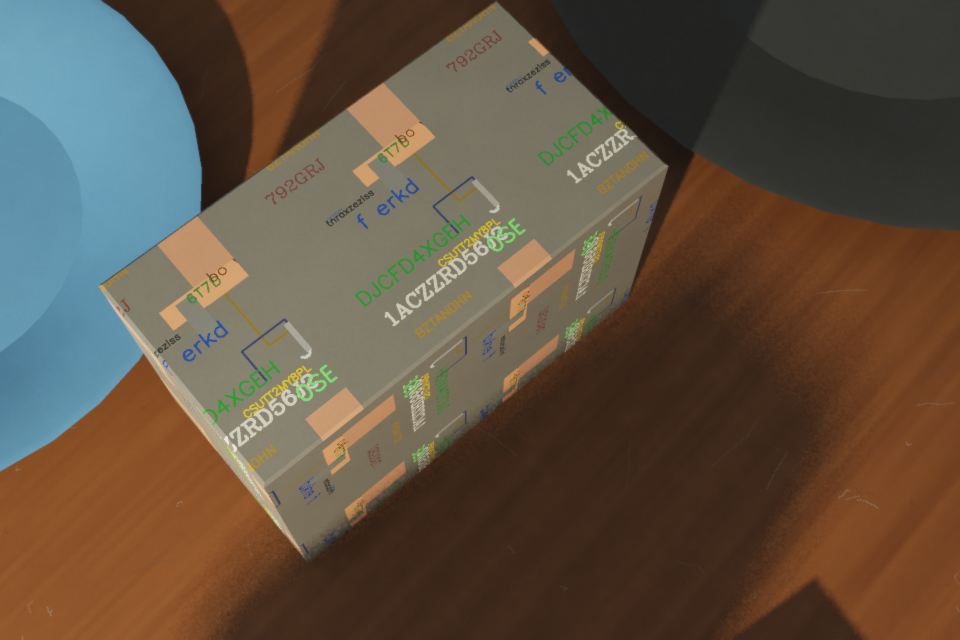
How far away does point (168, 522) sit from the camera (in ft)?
1.152

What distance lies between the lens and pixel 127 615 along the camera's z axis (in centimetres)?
34.2

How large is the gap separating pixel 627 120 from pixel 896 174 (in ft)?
0.273

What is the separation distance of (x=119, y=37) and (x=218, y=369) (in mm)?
156

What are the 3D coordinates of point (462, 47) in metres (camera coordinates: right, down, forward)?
(-0.004, -0.067, 0.311)

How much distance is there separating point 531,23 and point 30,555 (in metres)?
0.223

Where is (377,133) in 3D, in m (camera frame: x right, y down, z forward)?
(-0.024, -0.044, 0.301)

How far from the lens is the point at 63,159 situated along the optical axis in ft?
1.274

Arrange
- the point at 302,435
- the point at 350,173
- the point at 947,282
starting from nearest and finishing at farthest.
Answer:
1. the point at 302,435
2. the point at 350,173
3. the point at 947,282

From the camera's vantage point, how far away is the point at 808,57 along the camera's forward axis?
1.329ft

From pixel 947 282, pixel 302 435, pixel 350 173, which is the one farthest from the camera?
pixel 947 282

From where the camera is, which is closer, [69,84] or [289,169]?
[289,169]

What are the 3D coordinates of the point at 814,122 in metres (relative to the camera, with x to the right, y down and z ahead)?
(0.103, -0.061, 0.389)

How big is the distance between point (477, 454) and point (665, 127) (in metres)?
0.112

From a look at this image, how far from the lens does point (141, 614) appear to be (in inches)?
13.45

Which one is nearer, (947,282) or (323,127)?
(323,127)

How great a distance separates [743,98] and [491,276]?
0.142 m

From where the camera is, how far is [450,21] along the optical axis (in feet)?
1.357

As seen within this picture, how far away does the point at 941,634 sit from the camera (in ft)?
1.122

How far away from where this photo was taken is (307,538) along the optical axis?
0.326 m

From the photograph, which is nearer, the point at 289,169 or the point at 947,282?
the point at 289,169

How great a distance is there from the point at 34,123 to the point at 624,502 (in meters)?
0.214

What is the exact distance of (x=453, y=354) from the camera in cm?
29.3
